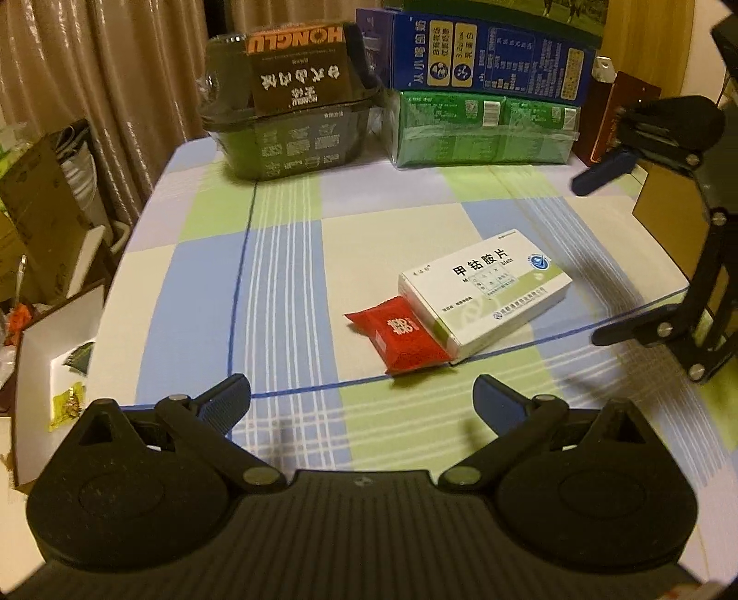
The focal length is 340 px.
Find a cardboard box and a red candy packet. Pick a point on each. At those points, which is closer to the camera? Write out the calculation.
Cardboard box: at (413, 51), depth ≈ 28.8 cm
Red candy packet: at (398, 336), depth ≈ 20.5 cm
Depths: 20.5 < 28.8
Answer: red candy packet
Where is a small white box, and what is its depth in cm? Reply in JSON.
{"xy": [473, 297], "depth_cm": 22.5}
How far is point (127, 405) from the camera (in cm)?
19.4
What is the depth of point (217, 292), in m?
0.264
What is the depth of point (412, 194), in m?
0.354
